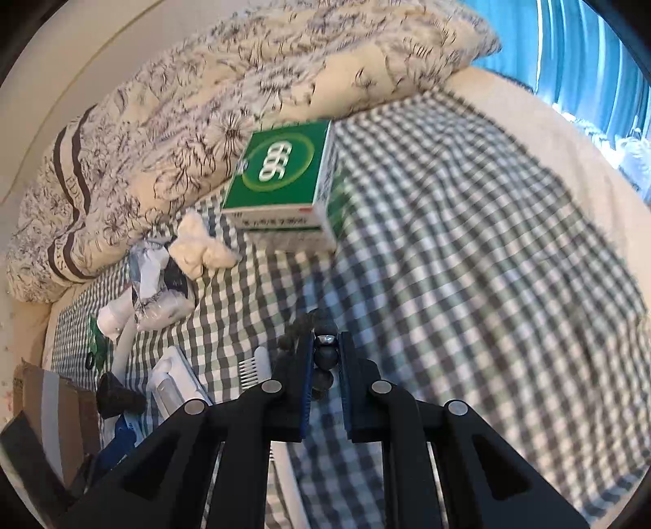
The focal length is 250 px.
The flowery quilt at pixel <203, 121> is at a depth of 12 inches.
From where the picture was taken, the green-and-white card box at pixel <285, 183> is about 7 inches away.
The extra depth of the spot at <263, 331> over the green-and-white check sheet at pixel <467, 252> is 1 inch.
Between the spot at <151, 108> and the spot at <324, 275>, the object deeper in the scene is the spot at <151, 108>.
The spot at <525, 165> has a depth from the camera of 7 inches.
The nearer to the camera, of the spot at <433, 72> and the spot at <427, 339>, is the spot at <427, 339>.
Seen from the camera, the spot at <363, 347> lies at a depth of 7 inches.
